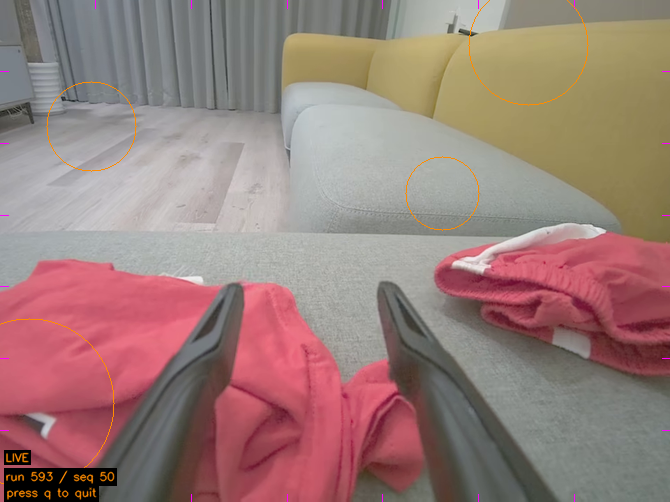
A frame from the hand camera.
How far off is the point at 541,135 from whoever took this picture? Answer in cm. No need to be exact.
From the viewpoint of this photo, the point at 541,135 is 91 cm away.
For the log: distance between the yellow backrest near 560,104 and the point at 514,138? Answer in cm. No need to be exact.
The Euclidean distance from the yellow backrest near 560,104 to the point at 514,138 measures 15 cm.
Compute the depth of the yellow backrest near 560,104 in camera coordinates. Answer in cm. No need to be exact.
The picture puts the yellow backrest near 560,104 at a depth of 86 cm.
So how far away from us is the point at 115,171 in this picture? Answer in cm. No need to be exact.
Along the camera's viewing axis, the point at 115,171 is 149 cm out.
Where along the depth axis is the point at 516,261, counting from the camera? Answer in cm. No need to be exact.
From the lens, the point at 516,261 is about 23 cm away.
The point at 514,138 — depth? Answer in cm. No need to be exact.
By my estimate, the point at 514,138 is 100 cm from the camera.
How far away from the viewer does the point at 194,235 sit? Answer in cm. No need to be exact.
Seen from the camera, the point at 194,235 lies at a depth of 32 cm.
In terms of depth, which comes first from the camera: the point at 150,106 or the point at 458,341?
Depth-wise, of the point at 150,106 and the point at 458,341, the nearer is the point at 458,341.
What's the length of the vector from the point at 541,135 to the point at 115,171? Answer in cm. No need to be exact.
The straight-line distance between the point at 541,135 and the point at 115,171 is 163 cm.
